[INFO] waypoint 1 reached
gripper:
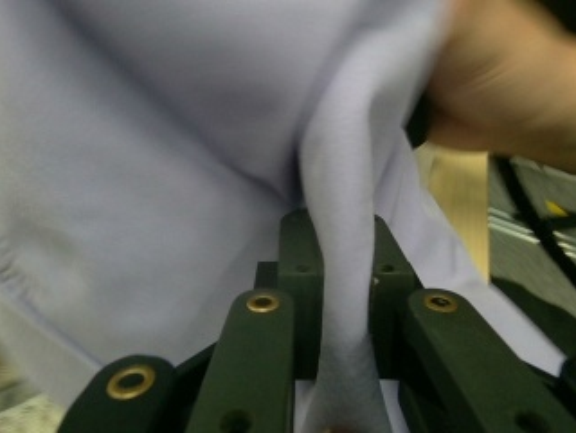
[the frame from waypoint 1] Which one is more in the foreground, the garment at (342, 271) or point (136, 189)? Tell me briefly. The garment at (342, 271).
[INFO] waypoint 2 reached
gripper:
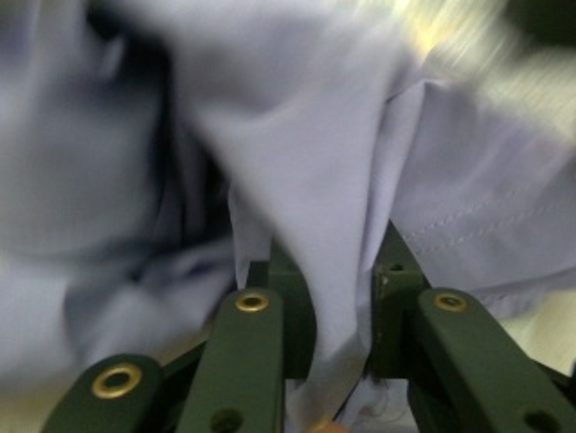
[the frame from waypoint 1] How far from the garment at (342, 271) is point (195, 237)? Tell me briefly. Best guess: 4.9 cm.
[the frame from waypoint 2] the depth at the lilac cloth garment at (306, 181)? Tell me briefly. Somewhere near 8.7 cm.
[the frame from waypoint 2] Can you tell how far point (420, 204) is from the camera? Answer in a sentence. I'd estimate 13.4 cm.
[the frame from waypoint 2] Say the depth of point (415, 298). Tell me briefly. 7.6 cm.
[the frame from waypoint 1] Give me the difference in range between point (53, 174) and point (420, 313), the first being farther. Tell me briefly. Just about 3.0 cm.
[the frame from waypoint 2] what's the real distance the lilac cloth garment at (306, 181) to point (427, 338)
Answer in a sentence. It comes to 4.0 cm.
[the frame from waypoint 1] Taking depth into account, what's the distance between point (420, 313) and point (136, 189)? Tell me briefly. 7.8 cm
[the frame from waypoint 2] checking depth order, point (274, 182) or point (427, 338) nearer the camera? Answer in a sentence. That would be point (427, 338).
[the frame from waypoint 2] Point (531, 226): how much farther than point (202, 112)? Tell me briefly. 4.5 cm.
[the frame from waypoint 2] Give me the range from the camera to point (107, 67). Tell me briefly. Roughly 9.2 cm from the viewpoint.
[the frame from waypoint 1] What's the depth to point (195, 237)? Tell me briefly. Looks like 11.1 cm.
